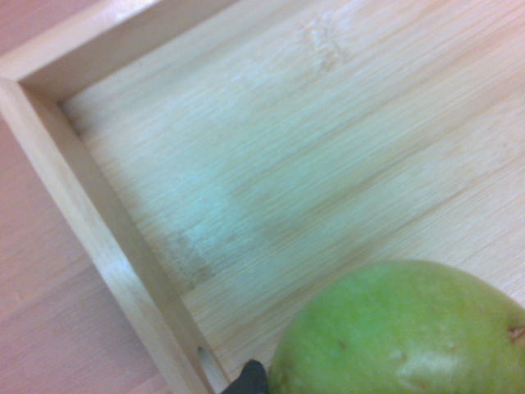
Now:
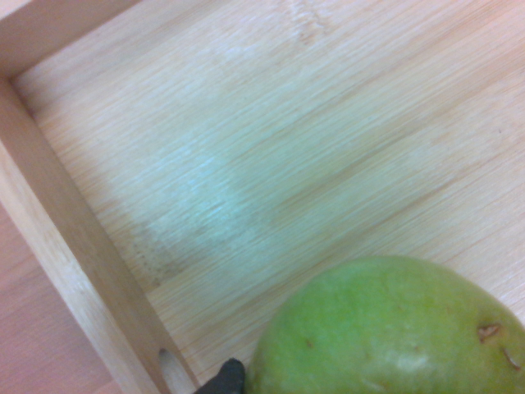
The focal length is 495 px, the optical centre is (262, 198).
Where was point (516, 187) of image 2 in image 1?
[520, 195]
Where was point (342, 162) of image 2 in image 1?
[363, 176]
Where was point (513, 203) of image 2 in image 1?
[519, 210]
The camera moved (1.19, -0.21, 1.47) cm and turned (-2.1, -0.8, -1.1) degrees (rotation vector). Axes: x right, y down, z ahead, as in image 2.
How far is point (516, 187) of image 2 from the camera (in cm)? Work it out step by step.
Same point in image 1: (520, 195)
Lens distortion: small
Corrected for the turn = (520, 195) rotated by (2.1, 0.8, 1.1) degrees = (529, 182)
Disparity in x = 529 - 516 = 13 px
Pixels from centre = 529 - 262 = 267 px
Depth = (focal length * move right - pixels from centre * move ahead) / disparity = (495 * 1.19 - 267 * 1.47) / 13 = (589.05 - 392.49) / 13 = 196.56 / 13 = 15.1 cm
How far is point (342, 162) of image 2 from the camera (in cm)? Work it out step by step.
Same point in image 1: (363, 176)
Lens distortion: small
Corrected for the turn = (363, 176) rotated by (2.1, 0.8, 1.1) degrees = (371, 160)
Disparity in x = 371 - 342 = 29 px
Pixels from centre = 371 - 262 = 109 px
Depth = (focal length * move right - pixels from centre * move ahead) / disparity = (495 * 1.19 - 109 * 1.47) / 29 = (589.05 - 160.23) / 29 = 428.82 / 29 = 14.8 cm
